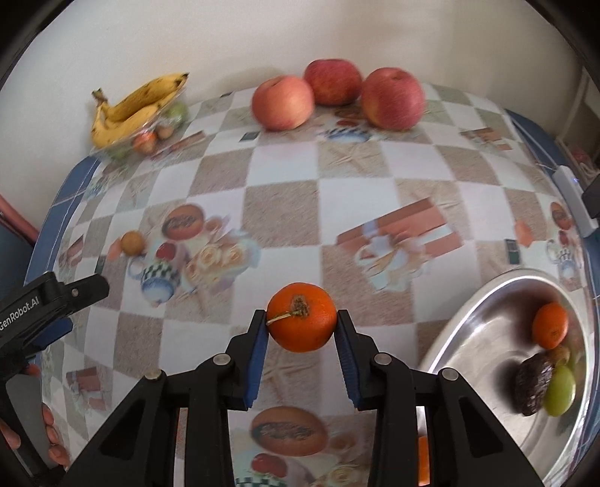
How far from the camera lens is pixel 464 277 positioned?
14.9 centimetres

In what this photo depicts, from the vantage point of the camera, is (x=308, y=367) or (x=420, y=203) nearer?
(x=308, y=367)

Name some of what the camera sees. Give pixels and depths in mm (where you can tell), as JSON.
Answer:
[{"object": "green grape", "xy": [561, 392]}, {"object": "dark wrinkled fruit", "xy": [534, 386]}, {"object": "table", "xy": [285, 210], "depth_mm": 192}, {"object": "tangerine", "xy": [302, 323], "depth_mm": 103}, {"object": "metal bowl", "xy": [484, 311], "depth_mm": 121}]

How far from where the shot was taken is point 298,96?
0.679 feet

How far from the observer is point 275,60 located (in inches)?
10.98

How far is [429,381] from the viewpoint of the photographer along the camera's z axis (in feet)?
0.22

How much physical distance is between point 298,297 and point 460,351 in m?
0.13

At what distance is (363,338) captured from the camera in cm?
8.8

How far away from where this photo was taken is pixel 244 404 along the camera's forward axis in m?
0.06

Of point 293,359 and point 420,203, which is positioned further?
point 420,203

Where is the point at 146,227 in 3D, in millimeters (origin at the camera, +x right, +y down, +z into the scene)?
(-169, -33, 215)

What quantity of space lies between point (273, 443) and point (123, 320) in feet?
0.59

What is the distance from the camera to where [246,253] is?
0.606 ft

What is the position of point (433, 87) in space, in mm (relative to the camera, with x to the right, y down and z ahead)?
(228, -288, 258)

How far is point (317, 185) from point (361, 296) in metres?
0.10

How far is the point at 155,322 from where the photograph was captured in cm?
17.2

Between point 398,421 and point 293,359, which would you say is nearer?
point 398,421

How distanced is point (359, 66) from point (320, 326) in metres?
0.40
